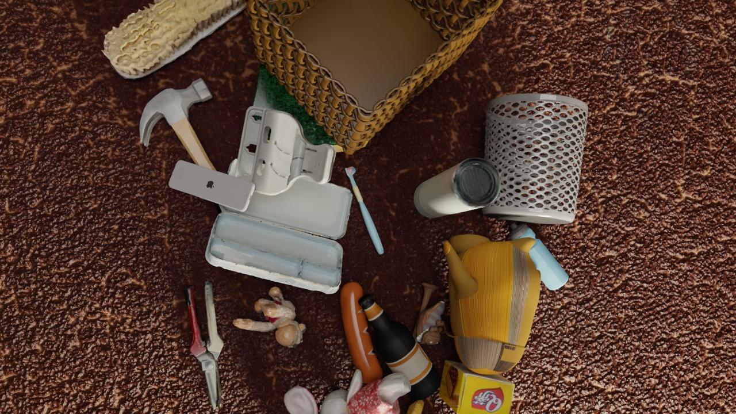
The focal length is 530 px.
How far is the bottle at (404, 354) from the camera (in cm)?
82.4
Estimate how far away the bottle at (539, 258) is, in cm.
89.2
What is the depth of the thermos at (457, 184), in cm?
78.5
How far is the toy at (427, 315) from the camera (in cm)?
85.4
